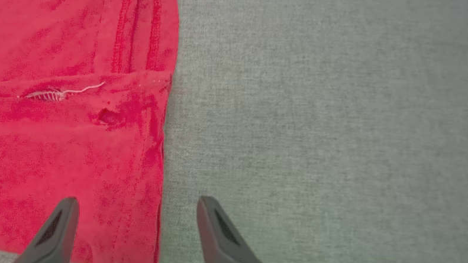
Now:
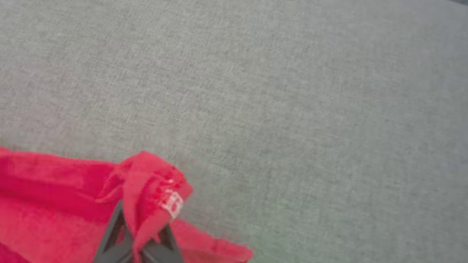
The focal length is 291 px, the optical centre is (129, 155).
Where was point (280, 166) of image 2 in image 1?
[192, 73]
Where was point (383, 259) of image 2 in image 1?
[306, 129]
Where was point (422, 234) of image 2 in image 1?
[342, 98]
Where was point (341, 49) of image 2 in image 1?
out of view
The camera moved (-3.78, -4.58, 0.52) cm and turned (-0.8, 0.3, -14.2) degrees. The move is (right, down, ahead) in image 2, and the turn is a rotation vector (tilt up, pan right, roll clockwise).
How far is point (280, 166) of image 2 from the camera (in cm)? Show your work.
In image 1: (192, 73)
Lens distortion: small
Corrected for the turn = (192, 73) rotated by (0.8, -0.3, 14.2) degrees = (209, 87)
Parallax in y = 87 − 166 = -79 px
Pixels from centre = 87 − 155 = -68 px
Depth = (focal length × move down − pixels from centre × move ahead) ÷ parallax = (291 × (-4.58) − (-68) × 0.52) ÷ (-79) = (-1332.78 − (-35.36)) ÷ (-79) = -1297.42 ÷ (-79) = 16.4 cm
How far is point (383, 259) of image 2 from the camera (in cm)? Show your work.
In image 1: (306, 129)
Lens distortion: too large to triangulate
Depth by eye ≈ 14.2 cm
